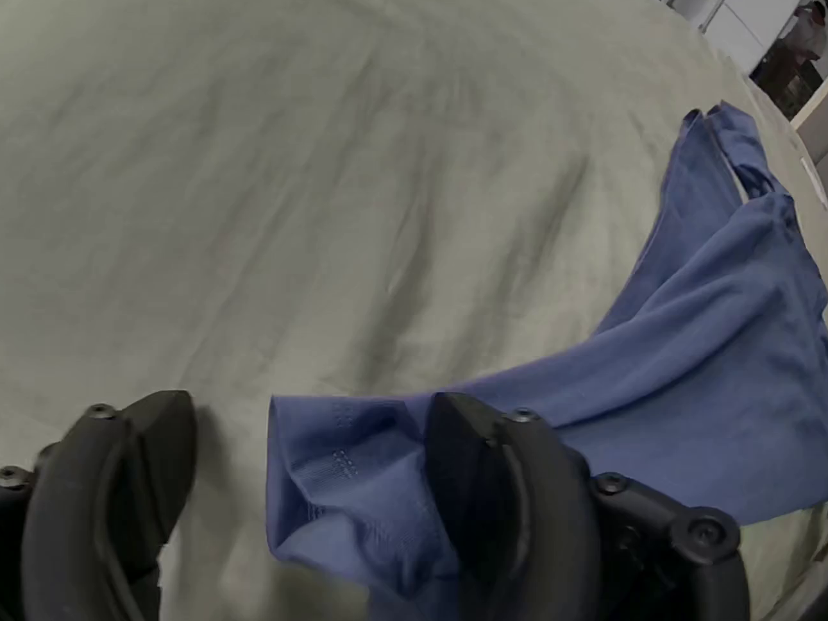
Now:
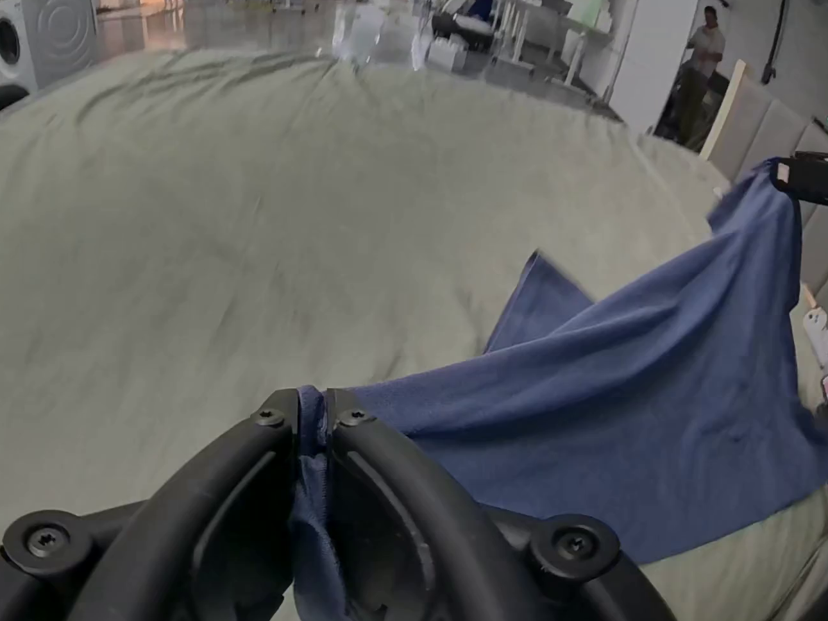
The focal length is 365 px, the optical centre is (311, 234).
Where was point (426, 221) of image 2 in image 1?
[580, 43]
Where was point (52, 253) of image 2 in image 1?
[110, 10]
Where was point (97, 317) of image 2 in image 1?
[169, 63]
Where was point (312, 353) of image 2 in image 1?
[487, 133]
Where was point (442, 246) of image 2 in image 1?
[600, 71]
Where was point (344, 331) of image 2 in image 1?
[520, 118]
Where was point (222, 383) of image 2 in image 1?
[365, 148]
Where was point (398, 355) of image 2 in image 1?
[583, 164]
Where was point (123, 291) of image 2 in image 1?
[209, 36]
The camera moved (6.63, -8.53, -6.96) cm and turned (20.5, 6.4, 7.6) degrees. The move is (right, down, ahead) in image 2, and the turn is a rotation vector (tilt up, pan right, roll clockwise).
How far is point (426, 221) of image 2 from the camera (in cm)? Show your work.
Same point in image 1: (580, 43)
Lens distortion: too large to triangulate
Depth by eye ≈ 38.4 cm
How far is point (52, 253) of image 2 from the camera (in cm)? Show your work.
Same point in image 1: (110, 10)
Lens distortion: too large to triangulate
Depth by eye ≈ 31.5 cm
